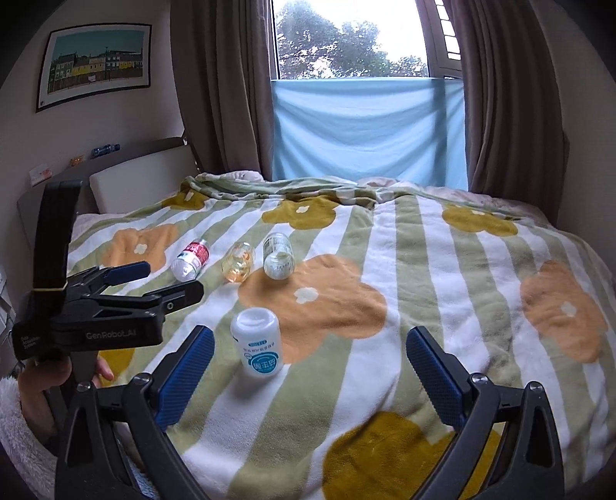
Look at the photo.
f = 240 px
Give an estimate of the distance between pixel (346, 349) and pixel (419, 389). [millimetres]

116

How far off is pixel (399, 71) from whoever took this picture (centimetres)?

87.0

